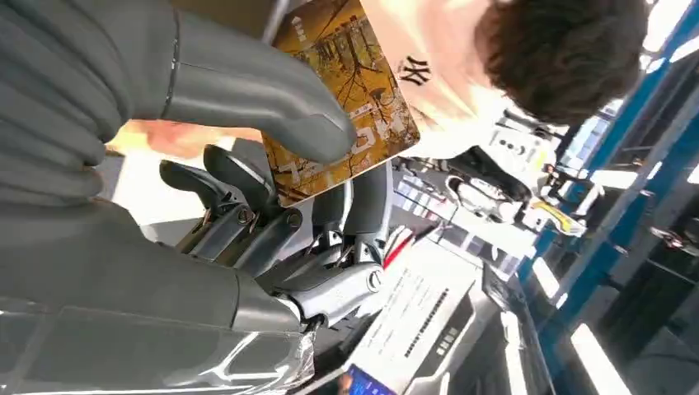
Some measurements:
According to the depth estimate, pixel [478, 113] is twenty-nine inches from the camera.
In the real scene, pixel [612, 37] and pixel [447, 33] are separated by twelve inches, point to point.
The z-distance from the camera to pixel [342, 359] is forty-four inches.
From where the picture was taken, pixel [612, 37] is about eighteen inches away.
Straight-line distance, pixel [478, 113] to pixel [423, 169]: forty-three inches.
